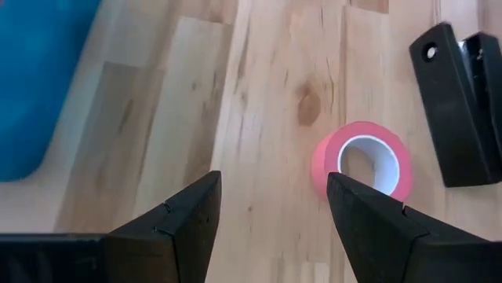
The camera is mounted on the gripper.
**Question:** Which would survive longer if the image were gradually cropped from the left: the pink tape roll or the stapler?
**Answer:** The stapler

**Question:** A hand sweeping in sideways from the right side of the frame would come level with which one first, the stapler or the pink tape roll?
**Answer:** The stapler

